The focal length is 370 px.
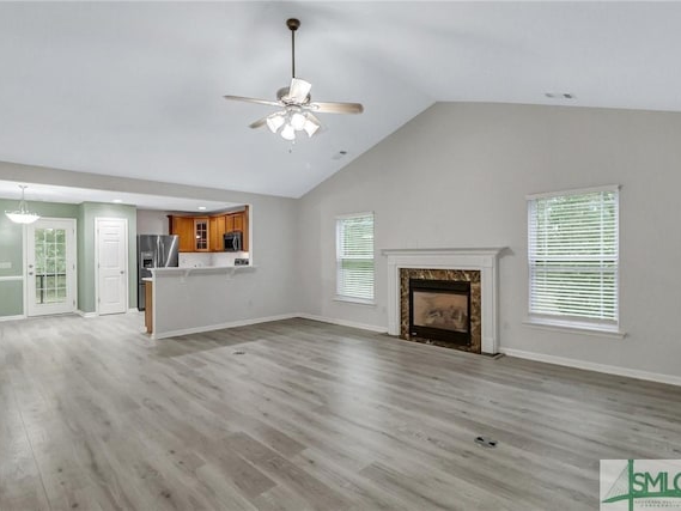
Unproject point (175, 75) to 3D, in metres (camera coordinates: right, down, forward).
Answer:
(-1.70, -1.85, 3.77)

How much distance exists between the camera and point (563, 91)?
12.2 ft

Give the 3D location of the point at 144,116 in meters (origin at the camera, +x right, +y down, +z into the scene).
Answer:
(-2.30, -1.63, 4.29)

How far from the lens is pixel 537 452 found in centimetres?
247

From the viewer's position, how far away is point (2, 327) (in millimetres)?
6779

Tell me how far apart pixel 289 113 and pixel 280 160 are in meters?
3.03

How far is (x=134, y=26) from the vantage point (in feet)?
9.96

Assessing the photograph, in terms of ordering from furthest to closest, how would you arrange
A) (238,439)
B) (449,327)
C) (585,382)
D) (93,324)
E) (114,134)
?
(93,324) > (449,327) > (114,134) > (585,382) > (238,439)

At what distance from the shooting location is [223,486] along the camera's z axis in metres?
2.16

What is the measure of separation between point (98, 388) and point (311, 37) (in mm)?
4115

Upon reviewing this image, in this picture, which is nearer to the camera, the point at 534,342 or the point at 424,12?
the point at 424,12

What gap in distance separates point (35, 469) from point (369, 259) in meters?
5.03

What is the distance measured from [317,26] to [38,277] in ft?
26.7

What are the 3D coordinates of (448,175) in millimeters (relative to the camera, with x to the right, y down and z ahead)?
(1574, -1172, 5358)

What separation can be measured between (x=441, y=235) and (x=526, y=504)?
12.8 ft

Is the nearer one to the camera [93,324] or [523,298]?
[523,298]

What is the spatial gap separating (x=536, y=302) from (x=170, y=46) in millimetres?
4901

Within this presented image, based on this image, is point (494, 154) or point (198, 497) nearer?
point (198, 497)

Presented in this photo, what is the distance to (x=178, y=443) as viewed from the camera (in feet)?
8.68

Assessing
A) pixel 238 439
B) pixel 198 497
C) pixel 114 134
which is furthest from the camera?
pixel 114 134

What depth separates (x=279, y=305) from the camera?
7623 mm

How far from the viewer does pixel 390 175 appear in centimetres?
607

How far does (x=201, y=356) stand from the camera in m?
4.91
